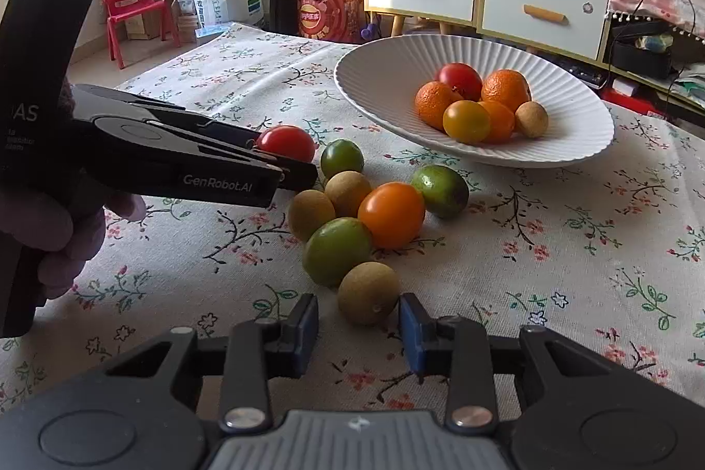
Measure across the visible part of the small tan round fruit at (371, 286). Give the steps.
Physical span ≈ 2.8 cm
Edges: (351, 321), (385, 264)
Span in the image = √((385 − 351)² + (321 − 264)²) = 66 px
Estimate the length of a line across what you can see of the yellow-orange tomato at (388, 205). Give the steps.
Physical span ≈ 3.1 cm
Edges: (377, 187), (410, 239)
Span in the image = √((410 − 377)² + (239 − 187)²) = 62 px
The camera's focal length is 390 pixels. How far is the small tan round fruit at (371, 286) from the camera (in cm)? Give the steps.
Distance = focal length × physical span ÷ span in the image = 390 × 2.8 ÷ 66 = 16.5 cm
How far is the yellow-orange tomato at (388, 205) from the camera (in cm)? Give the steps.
Distance = focal length × physical span ÷ span in the image = 390 × 3.1 ÷ 62 = 19.5 cm
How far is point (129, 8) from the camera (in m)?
1.51
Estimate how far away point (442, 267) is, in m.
0.18
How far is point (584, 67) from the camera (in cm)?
93.3
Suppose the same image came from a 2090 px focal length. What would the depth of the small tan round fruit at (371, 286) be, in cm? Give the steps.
Distance = focal length × physical span ÷ span in the image = 2090 × 2.8 ÷ 66 = 88.7 cm
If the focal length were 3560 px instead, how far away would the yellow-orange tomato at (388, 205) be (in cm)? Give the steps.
Distance = focal length × physical span ÷ span in the image = 3560 × 3.1 ÷ 62 = 178.0 cm
